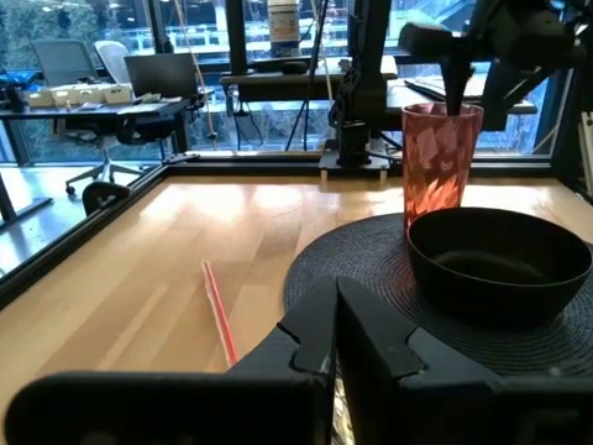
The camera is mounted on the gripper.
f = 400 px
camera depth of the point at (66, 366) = 1 foot
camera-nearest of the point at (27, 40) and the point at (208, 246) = the point at (208, 246)
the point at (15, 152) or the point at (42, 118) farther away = the point at (15, 152)
